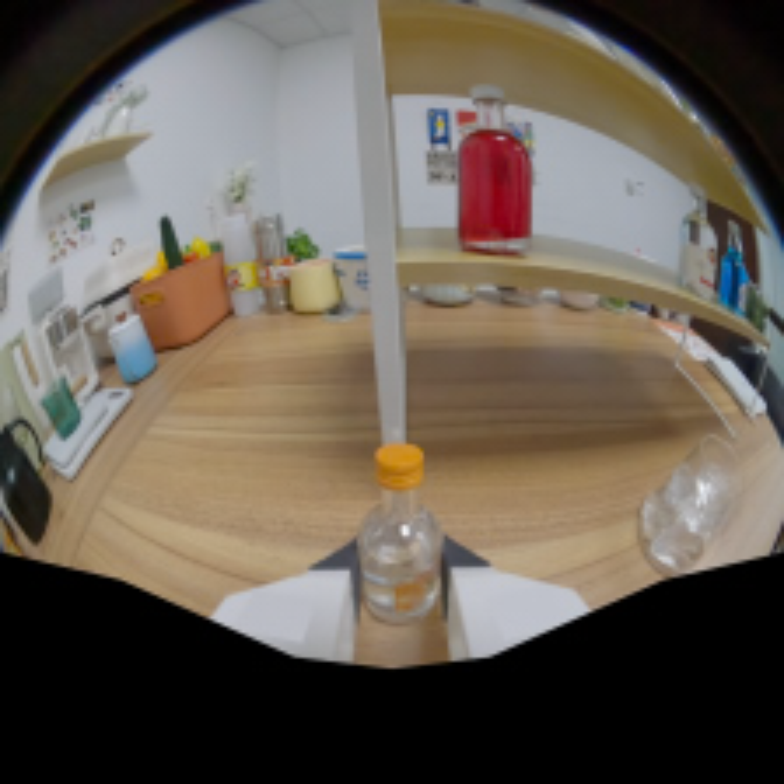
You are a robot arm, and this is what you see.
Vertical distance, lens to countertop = 18 centimetres
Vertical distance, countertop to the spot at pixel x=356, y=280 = 6 centimetres
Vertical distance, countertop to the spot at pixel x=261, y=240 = 15 centimetres
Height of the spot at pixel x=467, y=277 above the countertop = 15 centimetres
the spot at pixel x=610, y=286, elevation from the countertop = 15 centimetres
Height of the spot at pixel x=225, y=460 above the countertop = 0 centimetres
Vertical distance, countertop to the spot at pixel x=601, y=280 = 16 centimetres
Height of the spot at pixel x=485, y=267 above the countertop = 16 centimetres
